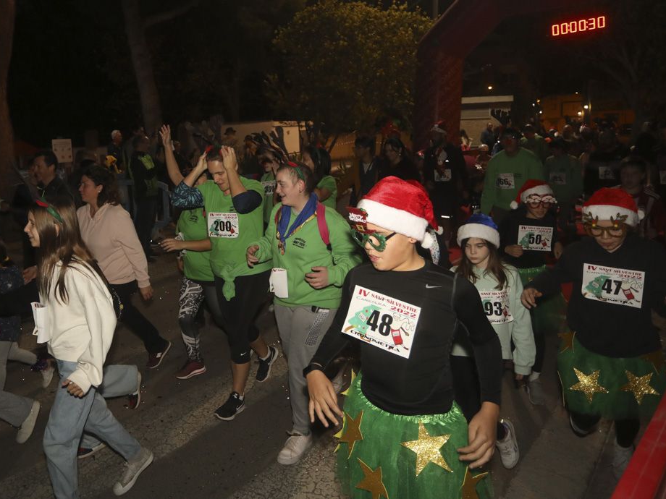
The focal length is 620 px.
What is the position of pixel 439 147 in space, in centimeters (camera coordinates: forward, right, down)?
(1007, 175, -166)

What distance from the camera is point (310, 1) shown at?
3059 cm

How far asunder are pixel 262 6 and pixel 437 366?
78.4 ft

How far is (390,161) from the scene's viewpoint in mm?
8679

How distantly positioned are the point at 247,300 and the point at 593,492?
2825 mm

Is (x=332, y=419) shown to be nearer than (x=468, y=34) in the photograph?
Yes

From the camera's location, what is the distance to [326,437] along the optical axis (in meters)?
4.80

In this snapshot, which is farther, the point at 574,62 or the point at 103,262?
the point at 574,62

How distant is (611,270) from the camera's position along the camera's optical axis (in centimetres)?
386

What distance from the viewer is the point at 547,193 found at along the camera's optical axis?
5637mm

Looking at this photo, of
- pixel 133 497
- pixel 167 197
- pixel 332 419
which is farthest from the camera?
pixel 167 197

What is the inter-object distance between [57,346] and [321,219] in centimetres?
183

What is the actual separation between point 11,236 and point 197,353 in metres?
9.72

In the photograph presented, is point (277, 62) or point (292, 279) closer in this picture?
point (292, 279)

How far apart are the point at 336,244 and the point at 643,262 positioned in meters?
1.96

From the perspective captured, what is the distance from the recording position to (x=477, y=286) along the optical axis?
448cm

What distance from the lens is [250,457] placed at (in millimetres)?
4605

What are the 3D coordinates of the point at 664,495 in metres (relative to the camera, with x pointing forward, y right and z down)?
(1.99, 1.08, 0.80)

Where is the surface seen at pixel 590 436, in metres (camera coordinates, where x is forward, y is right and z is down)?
(4.79, 2.01, 1.46)

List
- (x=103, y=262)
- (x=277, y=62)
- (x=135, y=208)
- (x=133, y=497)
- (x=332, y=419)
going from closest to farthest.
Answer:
1. (x=332, y=419)
2. (x=133, y=497)
3. (x=103, y=262)
4. (x=135, y=208)
5. (x=277, y=62)

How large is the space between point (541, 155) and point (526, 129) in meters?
0.74

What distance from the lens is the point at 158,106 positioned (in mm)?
20538

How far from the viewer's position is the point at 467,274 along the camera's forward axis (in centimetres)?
456
